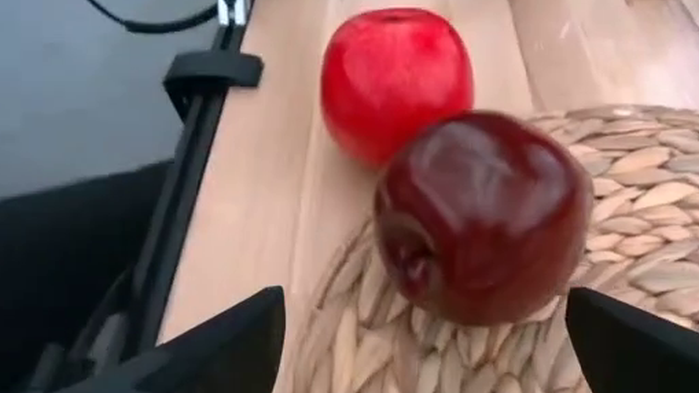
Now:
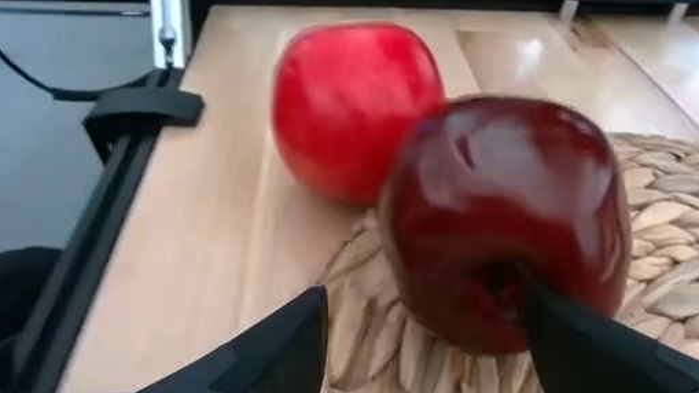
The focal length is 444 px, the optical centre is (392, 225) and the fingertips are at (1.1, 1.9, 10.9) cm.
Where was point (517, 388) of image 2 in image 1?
[501, 339]
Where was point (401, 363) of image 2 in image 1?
[413, 313]
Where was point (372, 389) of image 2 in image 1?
[389, 330]
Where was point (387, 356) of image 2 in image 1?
[403, 307]
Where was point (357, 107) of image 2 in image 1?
[389, 98]
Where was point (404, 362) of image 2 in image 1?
[415, 312]
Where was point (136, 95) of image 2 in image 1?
[203, 59]
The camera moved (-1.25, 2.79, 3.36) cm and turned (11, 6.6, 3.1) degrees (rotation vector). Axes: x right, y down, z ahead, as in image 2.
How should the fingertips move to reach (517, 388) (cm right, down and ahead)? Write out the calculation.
Match in image 1: (501, 339)
Lens distortion: small
Without the rotation = (501, 339) rotated by (-11, -6.6, -3.1) degrees = (462, 427)
Disparity in x = 462 - 517 = -55 px
Pixels from centre = 462 - 392 = 70 px
Depth = (focal length * move right - pixels from centre * move ahead) / disparity = (444 * (-1.25) - 70 * 3.36) / (-55) = (-555 - 235.2) / (-55) = -790.2 / (-55) = 14.4 cm
Right of the camera = (x - centre x) * depth / focal length = (517 - 392) * 14.4 / 444 = 4.1 cm
Down from the camera = (y - centre y) * depth / focal length = (388 - 225) * 14.4 / 444 = 5.3 cm
From the fingertips = (right, down, depth) - fingertips = (4.1, 5.3, 14.4) - (1.1, 1.9, 10.9) = (3.0, 3.4, 3.5) cm
Would the fingertips close on that exact spot? no
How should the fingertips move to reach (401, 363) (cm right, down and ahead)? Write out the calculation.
Match in image 1: (413, 313)
Lens distortion: small
Without the rotation = (413, 313) rotated by (-11, -6.6, -3.1) degrees = (369, 406)
Disparity in y = 406 - 363 = 43 px
Pixels from centre = 406 - 225 = 181 px
Depth = (focal length * move down - pixels from centre * move ahead) / disparity = (444 * 2.79 - 181 * 3.36) / 43 = (1238.76 - 608.16) / 43 = 630.6 / 43 = 14.7 cm
Right of the camera = (x - centre x) * depth / focal length = (401 - 392) * 14.7 / 444 = 0.3 cm
Down from the camera = (y - centre y) * depth / focal length = (363 - 225) * 14.7 / 444 = 4.6 cm
From the fingertips = (right, down, depth) - fingertips = (0.3, 4.6, 14.7) - (1.1, 1.9, 10.9) = (-0.8, 2.7, 3.8) cm
Would the fingertips close on that exact spot? no
